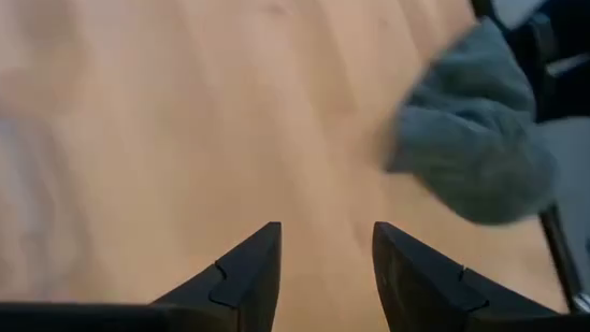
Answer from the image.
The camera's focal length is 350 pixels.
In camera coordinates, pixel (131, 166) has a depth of 32.1 cm.
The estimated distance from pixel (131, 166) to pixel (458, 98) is 34.2 cm.
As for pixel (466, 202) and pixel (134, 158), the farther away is pixel (466, 202).
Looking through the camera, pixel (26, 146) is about 30.2 cm away.
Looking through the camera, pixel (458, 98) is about 37.9 cm away.
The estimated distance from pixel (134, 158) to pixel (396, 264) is 29.7 cm.
